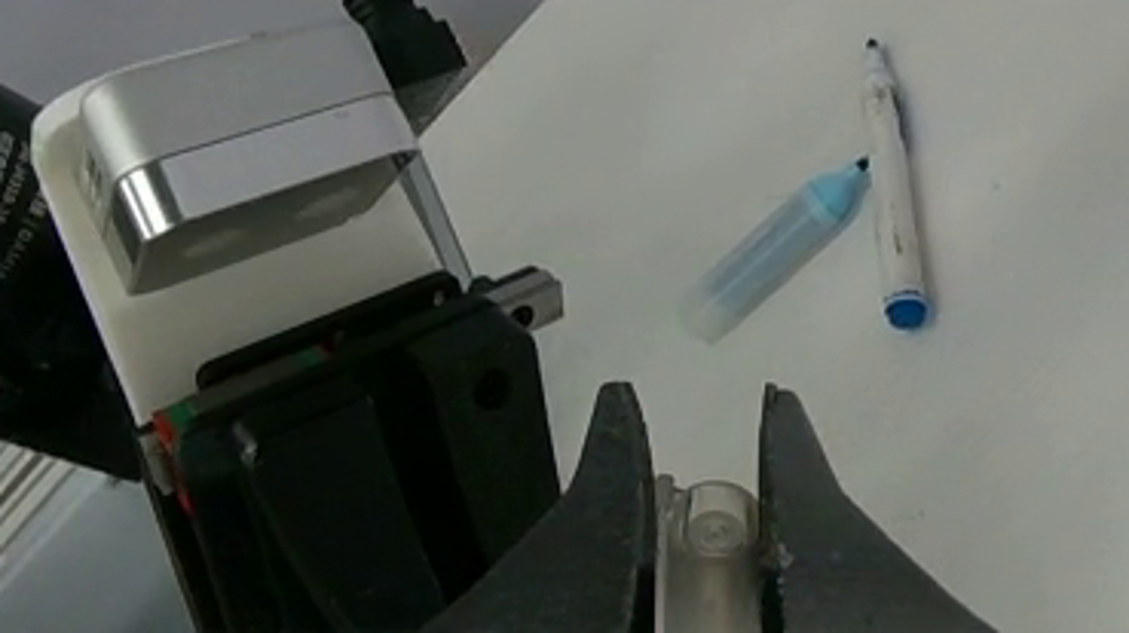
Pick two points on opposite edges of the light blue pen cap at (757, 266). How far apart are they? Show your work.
Actual span: about 10.1 cm
Opposite edges: (690, 329), (865, 166)
Apparent span = sqrt((865 - 690)^2 + (329 - 166)^2) = 239 px
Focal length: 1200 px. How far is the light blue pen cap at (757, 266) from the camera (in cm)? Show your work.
Depth = focal length * actual span / apparent span = 1200 * 10.1 / 239 = 50.7 cm
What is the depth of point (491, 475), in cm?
21.3
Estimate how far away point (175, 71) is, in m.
0.165
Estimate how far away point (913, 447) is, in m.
0.424
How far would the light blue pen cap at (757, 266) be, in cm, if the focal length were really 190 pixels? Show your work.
Depth = focal length * actual span / apparent span = 190 * 10.1 / 239 = 8.0 cm
